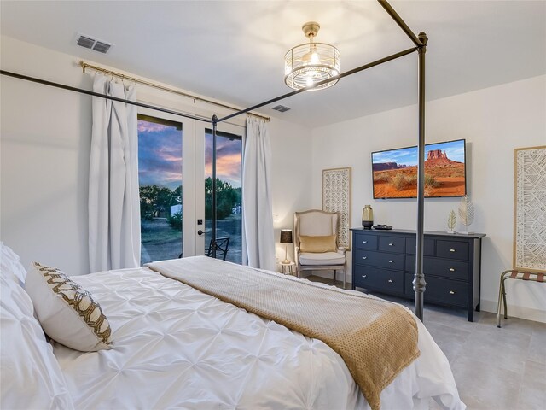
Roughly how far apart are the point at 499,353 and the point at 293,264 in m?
2.71

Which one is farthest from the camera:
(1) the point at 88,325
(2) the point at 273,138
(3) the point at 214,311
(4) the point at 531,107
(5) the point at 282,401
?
(2) the point at 273,138

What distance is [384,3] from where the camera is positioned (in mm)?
1293

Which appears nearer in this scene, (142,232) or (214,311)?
(214,311)

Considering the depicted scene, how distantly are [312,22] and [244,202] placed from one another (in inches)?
94.0

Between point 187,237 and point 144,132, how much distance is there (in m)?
1.33

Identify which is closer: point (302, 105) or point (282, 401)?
point (282, 401)

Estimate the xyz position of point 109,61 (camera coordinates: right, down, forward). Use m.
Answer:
(-1.60, -1.41, 2.77)

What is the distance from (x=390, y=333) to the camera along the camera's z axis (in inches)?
50.1

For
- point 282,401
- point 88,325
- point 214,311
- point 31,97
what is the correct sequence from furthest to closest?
1. point 31,97
2. point 214,311
3. point 88,325
4. point 282,401

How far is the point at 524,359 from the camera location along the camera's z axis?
2307 mm

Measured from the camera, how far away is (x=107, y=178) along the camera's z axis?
9.03 ft

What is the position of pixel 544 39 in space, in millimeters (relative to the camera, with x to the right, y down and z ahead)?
(2302, -1399, 2398)

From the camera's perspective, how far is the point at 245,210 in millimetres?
3980

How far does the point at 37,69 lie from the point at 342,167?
13.1 feet

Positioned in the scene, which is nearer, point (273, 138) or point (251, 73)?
point (251, 73)

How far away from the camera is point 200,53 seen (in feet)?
8.57

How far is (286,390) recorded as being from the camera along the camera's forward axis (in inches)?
34.5

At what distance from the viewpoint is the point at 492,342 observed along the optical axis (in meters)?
2.60

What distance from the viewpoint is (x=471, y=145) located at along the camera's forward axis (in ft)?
11.6

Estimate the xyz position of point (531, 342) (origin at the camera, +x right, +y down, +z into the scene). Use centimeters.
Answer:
(238, 126, 260)

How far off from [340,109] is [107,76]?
296 centimetres

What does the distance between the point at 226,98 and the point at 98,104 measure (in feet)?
5.06
